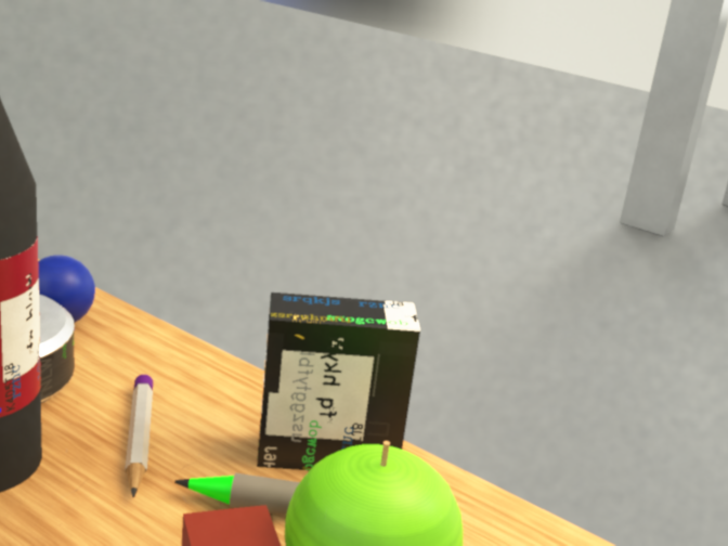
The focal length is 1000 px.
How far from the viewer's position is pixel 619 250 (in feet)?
9.26

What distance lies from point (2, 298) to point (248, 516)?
0.448 ft

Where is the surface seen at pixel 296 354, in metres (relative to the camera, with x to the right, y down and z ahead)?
(-0.032, 0.038, 0.464)

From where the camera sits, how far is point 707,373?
2.20m

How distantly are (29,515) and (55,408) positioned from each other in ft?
0.29

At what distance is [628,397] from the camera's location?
2.06 meters

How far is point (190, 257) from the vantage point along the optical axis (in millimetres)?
2450

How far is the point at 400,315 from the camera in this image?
0.47 metres

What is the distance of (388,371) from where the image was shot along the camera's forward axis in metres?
0.47

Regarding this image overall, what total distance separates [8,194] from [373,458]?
0.18m

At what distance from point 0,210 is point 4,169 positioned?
0.66 inches

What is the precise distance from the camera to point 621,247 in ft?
9.35

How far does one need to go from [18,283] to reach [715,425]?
1.82m

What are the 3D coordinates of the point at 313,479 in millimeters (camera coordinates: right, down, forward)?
(-20, 81, 392)

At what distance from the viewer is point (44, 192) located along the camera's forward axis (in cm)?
274.0

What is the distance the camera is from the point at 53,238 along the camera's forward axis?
2.46 metres

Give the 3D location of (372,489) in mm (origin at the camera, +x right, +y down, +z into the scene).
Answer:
(3, 82, 378)

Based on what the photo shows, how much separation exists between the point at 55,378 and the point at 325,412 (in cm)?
14.8
